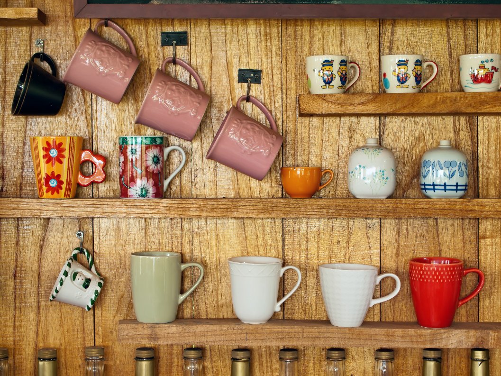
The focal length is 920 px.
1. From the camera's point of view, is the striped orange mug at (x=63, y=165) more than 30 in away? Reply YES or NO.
YES
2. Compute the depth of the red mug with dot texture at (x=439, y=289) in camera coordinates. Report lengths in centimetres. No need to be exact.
133 cm
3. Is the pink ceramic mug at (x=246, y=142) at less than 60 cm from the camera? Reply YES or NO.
NO
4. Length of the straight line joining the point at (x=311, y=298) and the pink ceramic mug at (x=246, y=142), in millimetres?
270 mm
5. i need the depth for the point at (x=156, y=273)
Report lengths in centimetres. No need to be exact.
135 cm
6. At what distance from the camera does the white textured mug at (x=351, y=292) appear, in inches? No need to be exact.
53 in
